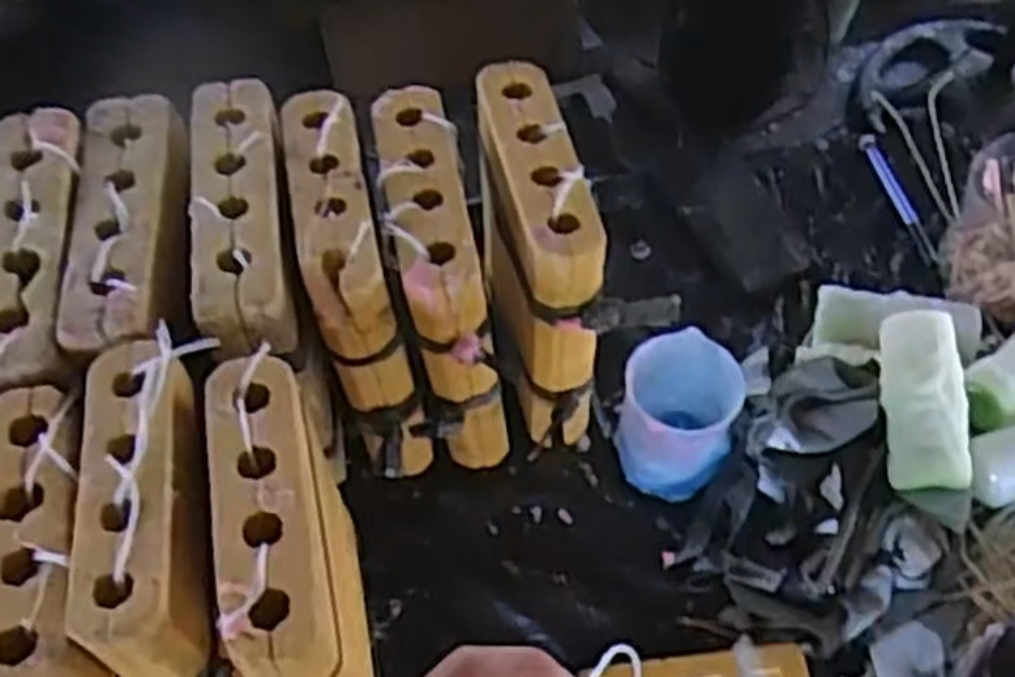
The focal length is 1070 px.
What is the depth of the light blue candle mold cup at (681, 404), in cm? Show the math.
Edge pixels: (682, 328), (682, 501)
Physical size ≈ 11.6 cm
Size in the image = 501 - 328 = 173 px
Depth = focal length × physical size / size in the image = 1070 × 11.6 / 173 = 71.7 cm
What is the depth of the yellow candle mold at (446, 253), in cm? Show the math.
Edge pixels: (402, 87), (473, 469)
Physical size ≈ 25.5 cm
Size in the image = √((473 - 402)² + (469 - 87)²) = 389 px
Depth = focal length × physical size / size in the image = 1070 × 25.5 / 389 = 70.1 cm
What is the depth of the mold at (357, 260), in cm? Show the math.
Edge pixels: (305, 91), (398, 478)
Physical size ≈ 25.5 cm
Size in the image = √((398 - 305)² + (478 - 91)²) = 398 px
Depth = focal length × physical size / size in the image = 1070 × 25.5 / 398 = 68.6 cm
